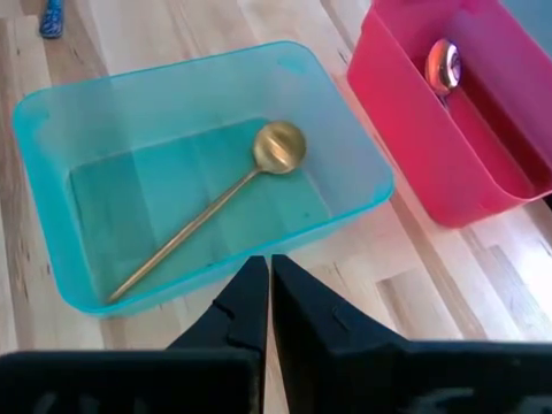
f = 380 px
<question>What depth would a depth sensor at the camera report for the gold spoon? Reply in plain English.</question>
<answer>The distance from the camera to the gold spoon comes out to 0.257 metres.</answer>
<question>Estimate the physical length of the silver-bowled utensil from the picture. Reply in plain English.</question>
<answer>The estimated length of the silver-bowled utensil is 0.053 metres.</answer>
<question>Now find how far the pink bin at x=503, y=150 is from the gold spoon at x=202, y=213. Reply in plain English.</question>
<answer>The real-world distance between the gold spoon and the pink bin is approximately 0.278 metres.</answer>
